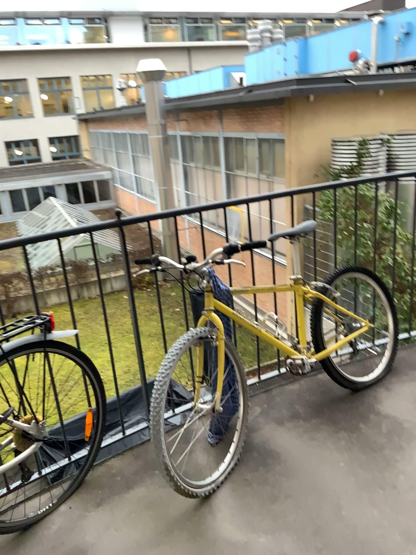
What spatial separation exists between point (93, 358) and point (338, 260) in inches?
52.2

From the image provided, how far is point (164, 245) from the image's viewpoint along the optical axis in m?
2.01

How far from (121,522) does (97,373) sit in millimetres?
572

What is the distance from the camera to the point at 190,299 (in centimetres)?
201

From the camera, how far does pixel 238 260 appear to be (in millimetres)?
2062

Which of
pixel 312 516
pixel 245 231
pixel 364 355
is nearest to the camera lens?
pixel 312 516

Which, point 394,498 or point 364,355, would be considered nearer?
point 394,498

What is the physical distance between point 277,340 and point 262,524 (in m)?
0.76

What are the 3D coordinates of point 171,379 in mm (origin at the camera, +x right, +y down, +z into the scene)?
(-180, 542, 2311)

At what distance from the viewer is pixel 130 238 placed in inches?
76.3

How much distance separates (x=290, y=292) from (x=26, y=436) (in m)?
1.28

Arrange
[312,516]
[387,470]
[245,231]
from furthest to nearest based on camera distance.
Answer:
[245,231]
[387,470]
[312,516]

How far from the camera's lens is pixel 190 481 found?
1757 mm

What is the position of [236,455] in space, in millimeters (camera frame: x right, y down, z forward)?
(122, 770, 1929)

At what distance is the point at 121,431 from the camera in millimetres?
2021

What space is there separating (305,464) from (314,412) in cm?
35

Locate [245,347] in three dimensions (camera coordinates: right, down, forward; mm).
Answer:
(176, 350, 2139)

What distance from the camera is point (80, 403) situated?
1799 millimetres

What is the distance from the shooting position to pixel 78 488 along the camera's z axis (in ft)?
6.01

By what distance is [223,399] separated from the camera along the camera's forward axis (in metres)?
2.06

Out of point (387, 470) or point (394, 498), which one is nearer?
point (394, 498)

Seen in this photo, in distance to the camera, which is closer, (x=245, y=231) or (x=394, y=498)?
(x=394, y=498)

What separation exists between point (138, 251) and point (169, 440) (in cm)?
81
